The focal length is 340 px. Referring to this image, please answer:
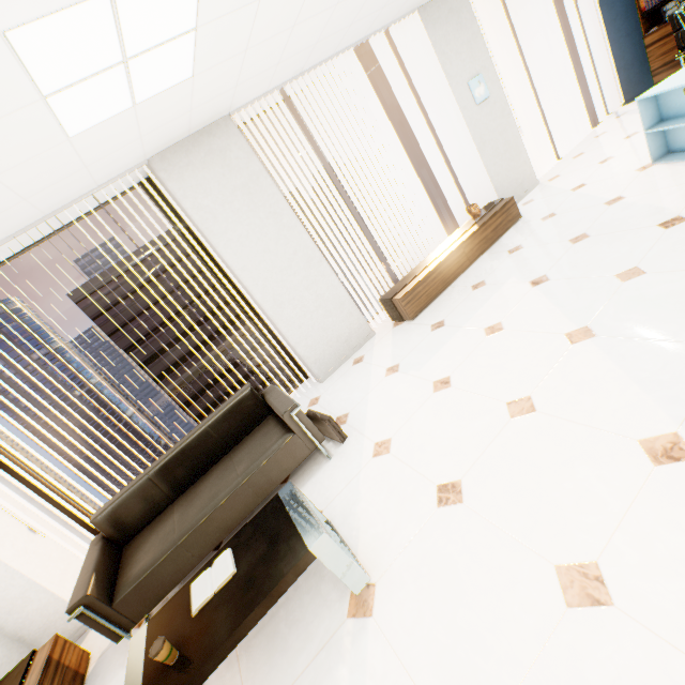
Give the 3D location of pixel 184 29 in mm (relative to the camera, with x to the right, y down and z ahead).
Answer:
(-954, -1892, 2070)

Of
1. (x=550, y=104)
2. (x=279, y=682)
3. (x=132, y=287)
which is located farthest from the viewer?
(x=550, y=104)

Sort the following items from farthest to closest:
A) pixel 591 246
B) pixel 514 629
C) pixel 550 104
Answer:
pixel 550 104, pixel 591 246, pixel 514 629

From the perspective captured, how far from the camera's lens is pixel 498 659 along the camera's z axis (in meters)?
1.34

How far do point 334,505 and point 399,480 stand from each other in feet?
1.78

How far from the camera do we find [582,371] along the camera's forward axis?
2.20 meters

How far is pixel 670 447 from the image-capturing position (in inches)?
62.3

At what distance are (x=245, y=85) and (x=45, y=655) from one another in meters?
4.93

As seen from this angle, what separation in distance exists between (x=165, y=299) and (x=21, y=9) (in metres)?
58.9

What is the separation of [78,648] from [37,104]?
3.79 meters

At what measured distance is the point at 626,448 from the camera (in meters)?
1.69

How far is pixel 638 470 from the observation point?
158 cm

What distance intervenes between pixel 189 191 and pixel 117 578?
348 cm

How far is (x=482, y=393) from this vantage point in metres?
2.57

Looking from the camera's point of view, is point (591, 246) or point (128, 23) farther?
point (591, 246)

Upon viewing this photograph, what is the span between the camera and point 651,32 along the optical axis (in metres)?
5.43

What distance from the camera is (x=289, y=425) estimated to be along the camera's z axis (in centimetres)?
281

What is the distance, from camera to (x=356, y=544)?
214cm

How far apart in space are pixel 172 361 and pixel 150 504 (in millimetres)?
57979

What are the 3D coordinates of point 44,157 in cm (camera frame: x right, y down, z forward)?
(-201, -124, 231)

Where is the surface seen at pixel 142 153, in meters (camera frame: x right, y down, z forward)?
(-1.84, -1.75, 3.16)

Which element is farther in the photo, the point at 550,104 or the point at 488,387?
the point at 550,104

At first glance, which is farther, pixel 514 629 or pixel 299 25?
pixel 299 25
